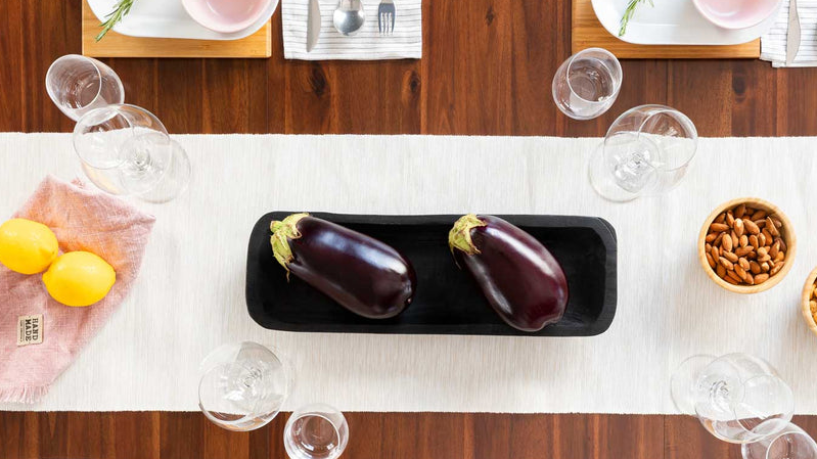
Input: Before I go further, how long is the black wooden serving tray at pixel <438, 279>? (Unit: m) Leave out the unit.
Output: 0.51
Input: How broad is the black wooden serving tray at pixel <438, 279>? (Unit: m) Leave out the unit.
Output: 0.16
